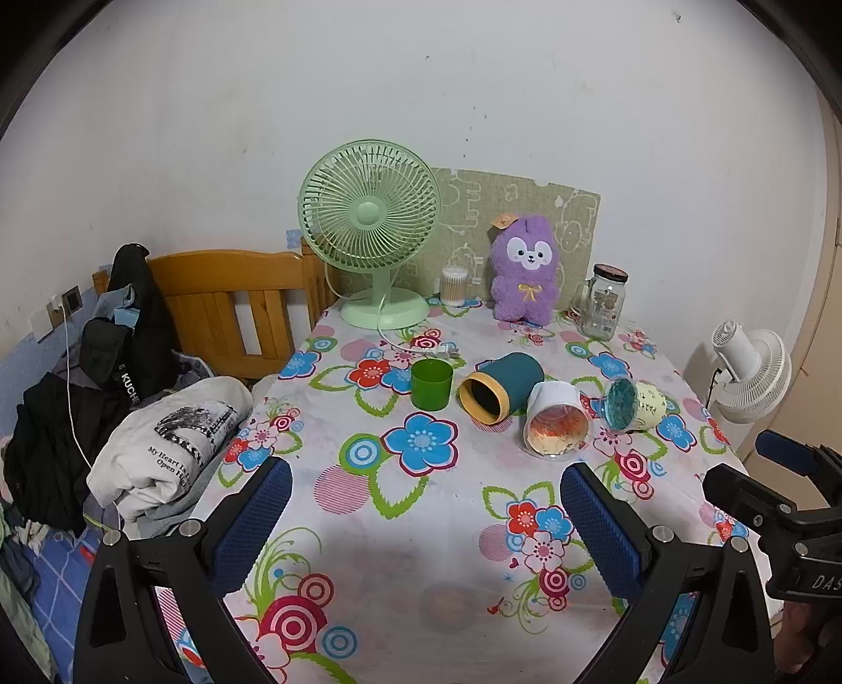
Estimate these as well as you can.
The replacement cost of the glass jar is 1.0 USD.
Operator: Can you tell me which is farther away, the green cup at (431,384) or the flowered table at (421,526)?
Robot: The green cup
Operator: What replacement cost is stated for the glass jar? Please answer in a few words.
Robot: 1.0 USD
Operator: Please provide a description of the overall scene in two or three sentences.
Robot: A table covered with a floral cloth stands against a pale wall and holds a light green fan, a purple plush toy, a glass jar and several cups, some of which lie on their sides. A pile of clothing rests to the left near a wooden headboard, and a white fan is visible to the right. Dark gripper jaws with blue pads extend into the foreground.
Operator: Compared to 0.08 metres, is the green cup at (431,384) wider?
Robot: No
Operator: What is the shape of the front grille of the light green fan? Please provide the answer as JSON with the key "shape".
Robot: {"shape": "circular"}
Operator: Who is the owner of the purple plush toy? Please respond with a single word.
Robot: Unknown
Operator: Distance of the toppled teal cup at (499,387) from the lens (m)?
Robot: 0.358 metres
